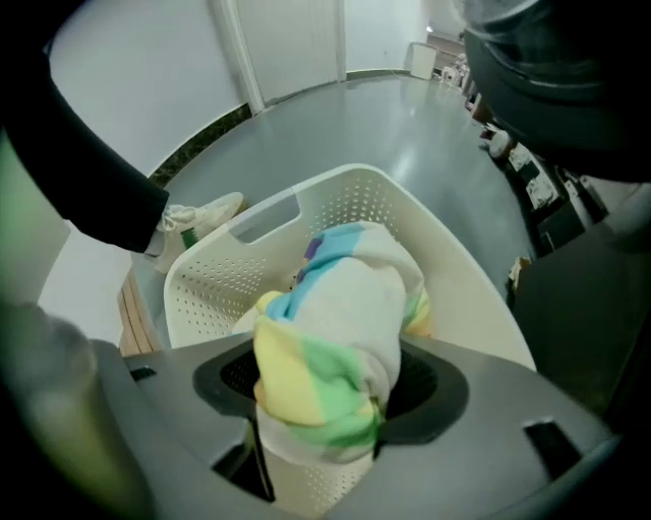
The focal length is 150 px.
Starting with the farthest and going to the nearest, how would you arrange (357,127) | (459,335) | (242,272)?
(357,127)
(242,272)
(459,335)

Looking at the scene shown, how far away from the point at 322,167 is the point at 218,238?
34.9cm

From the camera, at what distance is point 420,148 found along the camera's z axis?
40.4 cm

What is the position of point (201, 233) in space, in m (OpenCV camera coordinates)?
(-0.256, -0.047, 0.266)

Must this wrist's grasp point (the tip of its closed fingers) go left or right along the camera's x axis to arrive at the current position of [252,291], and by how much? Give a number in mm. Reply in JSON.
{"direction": "left", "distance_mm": 96}

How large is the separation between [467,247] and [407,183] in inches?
8.07

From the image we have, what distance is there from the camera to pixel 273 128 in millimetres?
539

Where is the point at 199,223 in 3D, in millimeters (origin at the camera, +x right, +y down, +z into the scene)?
(-259, -66, 262)

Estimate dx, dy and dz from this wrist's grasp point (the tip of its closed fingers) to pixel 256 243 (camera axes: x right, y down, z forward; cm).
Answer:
(-6.8, -6.7, 5.2)

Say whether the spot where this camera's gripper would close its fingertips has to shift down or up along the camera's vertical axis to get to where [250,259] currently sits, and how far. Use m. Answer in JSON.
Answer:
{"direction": "up", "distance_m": 0.049}

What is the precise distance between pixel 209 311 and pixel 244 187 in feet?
1.190

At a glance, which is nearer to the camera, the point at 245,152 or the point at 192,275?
the point at 192,275

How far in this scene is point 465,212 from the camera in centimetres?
29.1

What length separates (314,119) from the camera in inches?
21.22

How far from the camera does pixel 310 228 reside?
0.176 m

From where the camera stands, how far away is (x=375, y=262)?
0.298 ft

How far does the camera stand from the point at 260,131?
0.543 m

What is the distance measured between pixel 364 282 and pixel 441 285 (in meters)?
0.104

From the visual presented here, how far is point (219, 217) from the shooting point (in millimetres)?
283

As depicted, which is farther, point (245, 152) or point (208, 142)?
point (208, 142)

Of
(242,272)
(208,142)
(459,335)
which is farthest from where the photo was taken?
(208,142)

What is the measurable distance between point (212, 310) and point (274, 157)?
1.539 feet

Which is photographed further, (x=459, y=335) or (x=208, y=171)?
(x=208, y=171)

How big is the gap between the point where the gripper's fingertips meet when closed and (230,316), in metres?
0.148

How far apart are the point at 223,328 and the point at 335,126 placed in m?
0.700

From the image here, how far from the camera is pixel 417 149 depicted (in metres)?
0.401

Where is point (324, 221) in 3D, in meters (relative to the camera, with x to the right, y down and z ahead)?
(-0.001, -0.040, 0.179)
